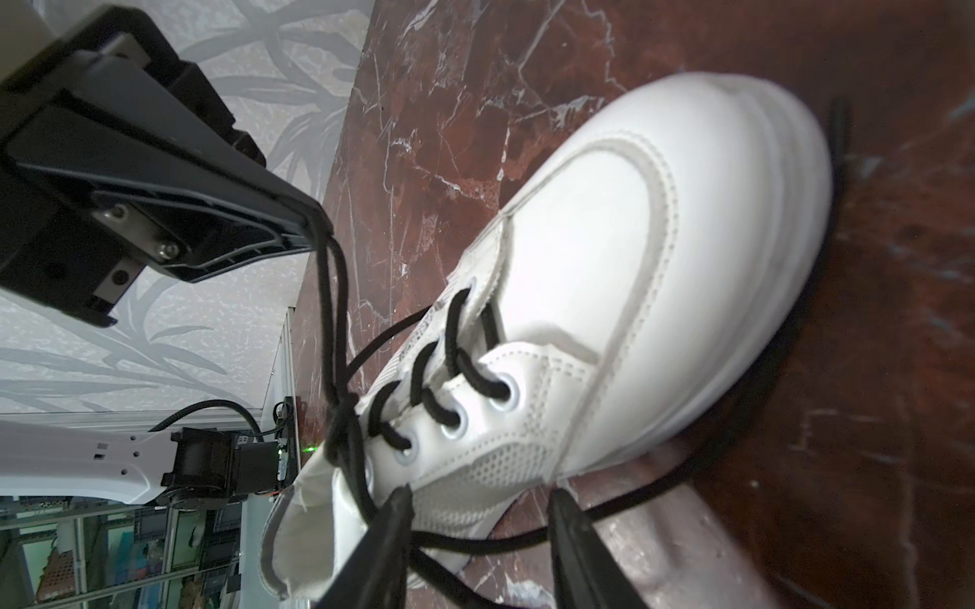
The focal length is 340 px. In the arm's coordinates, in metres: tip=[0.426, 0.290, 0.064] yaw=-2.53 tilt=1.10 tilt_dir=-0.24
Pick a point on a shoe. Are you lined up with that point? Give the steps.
Shoe: pixel (621, 293)
Where the gripper would land if lowered straight down: (471, 503)
Error right in the picture ≈ 0.046 m
Error up in the picture ≈ 0.046 m
Picture right, in the arm's axes = (cos(yaw), sin(yaw)) = (cos(-2.53), sin(-2.53)) = (-0.819, -0.574)
Picture up, in the arm's axes = (-sin(yaw), cos(yaw)) = (0.574, -0.819)
Move = error right · picture right + error up · picture up = 0.046 · (-0.819, -0.574) + 0.046 · (0.574, -0.819) = (-0.011, -0.064) m
Target = tip + move = (0.426, 0.290) + (-0.011, -0.064) = (0.415, 0.226) m
Distance to move = √((-0.011)² + (-0.064)²) = 0.065 m
Lined up (within 0.02 m)? 0.065 ≥ 0.02, so no
